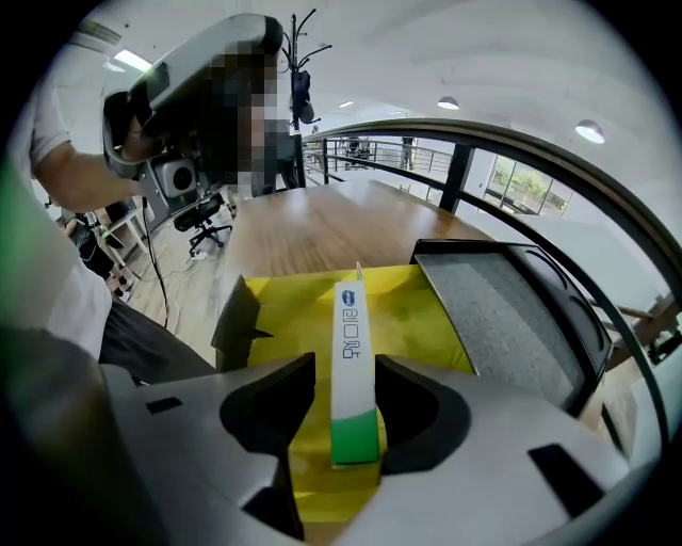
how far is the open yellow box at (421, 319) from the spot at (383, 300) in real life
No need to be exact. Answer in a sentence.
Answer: It's about 51 millimetres.
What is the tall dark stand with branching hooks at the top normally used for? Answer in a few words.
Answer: Hanging coats and hats
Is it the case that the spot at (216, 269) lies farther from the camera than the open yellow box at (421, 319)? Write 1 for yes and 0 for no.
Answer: 1
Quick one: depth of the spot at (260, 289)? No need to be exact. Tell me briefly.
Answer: Roughly 176 millimetres.
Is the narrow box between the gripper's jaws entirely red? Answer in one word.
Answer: No
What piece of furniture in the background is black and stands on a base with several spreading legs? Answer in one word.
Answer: Chair
